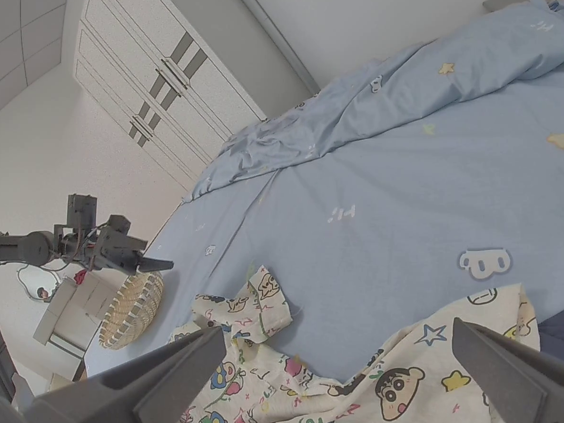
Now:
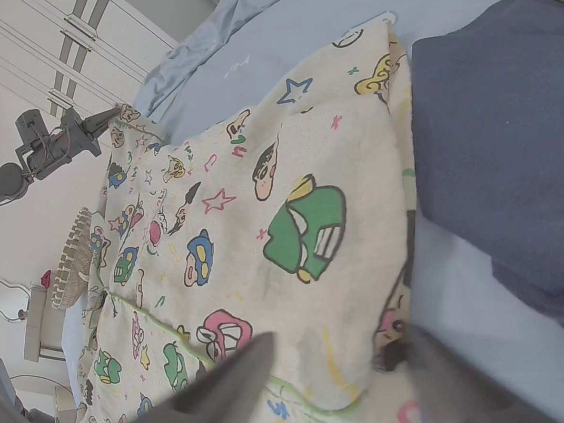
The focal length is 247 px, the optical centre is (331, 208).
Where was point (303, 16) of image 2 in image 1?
[415, 190]
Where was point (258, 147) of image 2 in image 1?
[383, 368]
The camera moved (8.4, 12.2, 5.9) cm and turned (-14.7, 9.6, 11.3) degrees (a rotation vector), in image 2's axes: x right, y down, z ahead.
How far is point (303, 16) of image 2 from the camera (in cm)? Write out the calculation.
Match in image 1: (415, 190)
Lens distortion: too large to triangulate
Depth ≈ 27.3 cm
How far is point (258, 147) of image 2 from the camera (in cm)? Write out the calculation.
Match in image 1: (383, 368)
Lens distortion: too large to triangulate
Depth ≈ 16.9 cm
